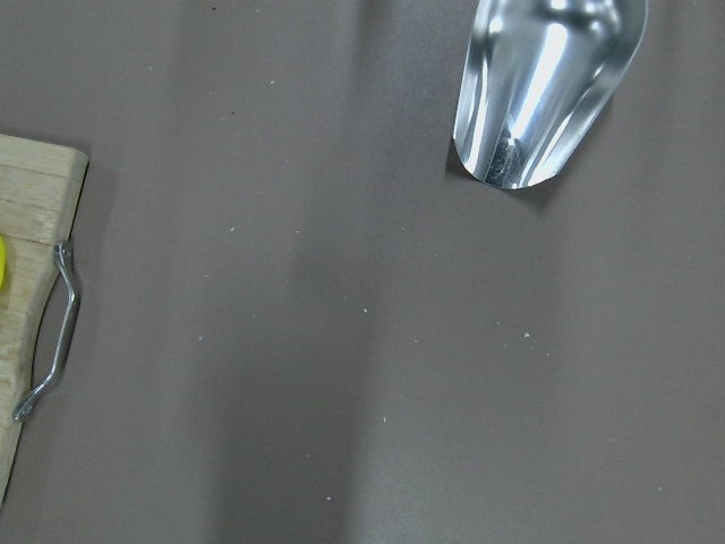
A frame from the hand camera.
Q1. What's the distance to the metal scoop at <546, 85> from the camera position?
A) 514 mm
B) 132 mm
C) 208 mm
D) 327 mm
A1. D

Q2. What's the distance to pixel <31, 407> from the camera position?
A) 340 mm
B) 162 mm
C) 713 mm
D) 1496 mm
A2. A

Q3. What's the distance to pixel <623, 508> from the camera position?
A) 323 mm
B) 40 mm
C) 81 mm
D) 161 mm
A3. A

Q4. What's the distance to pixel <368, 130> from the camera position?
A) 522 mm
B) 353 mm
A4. B

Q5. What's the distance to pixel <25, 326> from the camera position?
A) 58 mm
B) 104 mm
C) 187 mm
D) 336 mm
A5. D

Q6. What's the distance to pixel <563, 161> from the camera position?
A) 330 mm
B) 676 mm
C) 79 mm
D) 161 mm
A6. A

